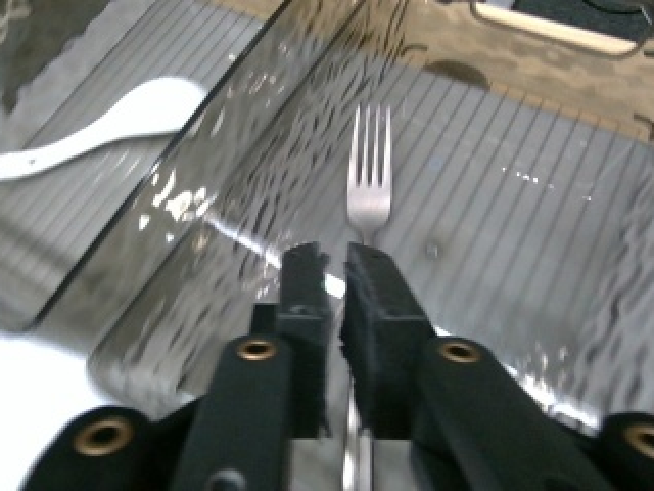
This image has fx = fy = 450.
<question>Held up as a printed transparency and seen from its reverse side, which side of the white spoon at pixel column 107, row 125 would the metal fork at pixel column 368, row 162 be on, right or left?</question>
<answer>Left</answer>
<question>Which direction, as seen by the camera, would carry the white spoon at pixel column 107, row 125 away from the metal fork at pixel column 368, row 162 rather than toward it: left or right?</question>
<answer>Left</answer>
